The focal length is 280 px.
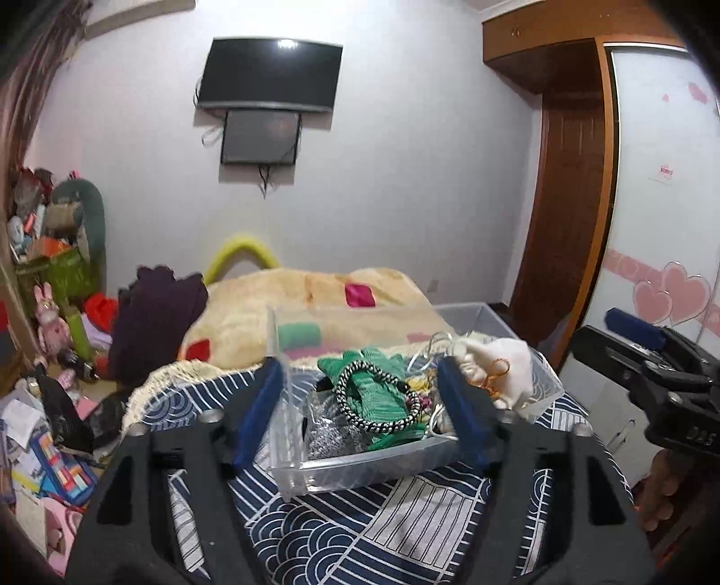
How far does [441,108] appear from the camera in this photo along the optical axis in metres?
1.446

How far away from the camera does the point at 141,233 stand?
3.805ft

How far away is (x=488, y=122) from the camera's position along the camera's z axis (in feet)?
5.188

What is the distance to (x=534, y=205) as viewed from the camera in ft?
6.199

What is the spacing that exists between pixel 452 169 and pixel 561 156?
3.219 ft

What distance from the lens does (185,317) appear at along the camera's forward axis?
23.96 inches

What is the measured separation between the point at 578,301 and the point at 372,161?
4.395 ft

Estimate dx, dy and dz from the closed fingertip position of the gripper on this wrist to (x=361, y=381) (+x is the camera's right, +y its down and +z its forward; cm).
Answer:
(0.1, 3.1, 6.2)

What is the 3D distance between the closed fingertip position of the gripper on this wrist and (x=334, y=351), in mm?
173

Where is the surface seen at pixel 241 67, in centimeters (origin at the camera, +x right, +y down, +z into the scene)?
(-60.7, -113.9, 96.3)

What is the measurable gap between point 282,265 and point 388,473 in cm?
147.4

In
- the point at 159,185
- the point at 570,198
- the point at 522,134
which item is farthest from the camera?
the point at 522,134

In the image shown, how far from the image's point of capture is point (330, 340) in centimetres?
29.0

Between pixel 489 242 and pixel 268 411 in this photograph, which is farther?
pixel 489 242

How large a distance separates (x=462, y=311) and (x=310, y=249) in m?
1.336

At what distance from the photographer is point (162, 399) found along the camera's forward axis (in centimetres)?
20.8

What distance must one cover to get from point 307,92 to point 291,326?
1390 mm

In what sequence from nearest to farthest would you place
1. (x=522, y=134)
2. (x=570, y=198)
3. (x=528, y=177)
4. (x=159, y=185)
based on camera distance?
(x=159, y=185) < (x=570, y=198) < (x=522, y=134) < (x=528, y=177)

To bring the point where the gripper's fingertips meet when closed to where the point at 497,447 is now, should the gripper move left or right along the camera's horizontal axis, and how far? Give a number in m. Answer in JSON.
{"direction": "right", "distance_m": 0.039}

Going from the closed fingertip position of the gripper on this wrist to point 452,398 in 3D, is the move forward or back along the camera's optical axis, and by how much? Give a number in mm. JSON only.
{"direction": "back", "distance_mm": 43}

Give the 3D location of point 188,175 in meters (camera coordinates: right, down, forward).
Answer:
(-0.909, -0.609, 1.157)

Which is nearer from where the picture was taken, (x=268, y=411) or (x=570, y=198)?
(x=268, y=411)

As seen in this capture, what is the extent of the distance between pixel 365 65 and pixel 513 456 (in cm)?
176.9

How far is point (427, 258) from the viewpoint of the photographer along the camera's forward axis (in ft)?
6.061

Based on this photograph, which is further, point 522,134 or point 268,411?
point 522,134

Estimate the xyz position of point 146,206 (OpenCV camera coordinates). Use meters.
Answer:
(-1.166, -0.459, 1.122)

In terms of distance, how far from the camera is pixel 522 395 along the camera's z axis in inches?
6.77
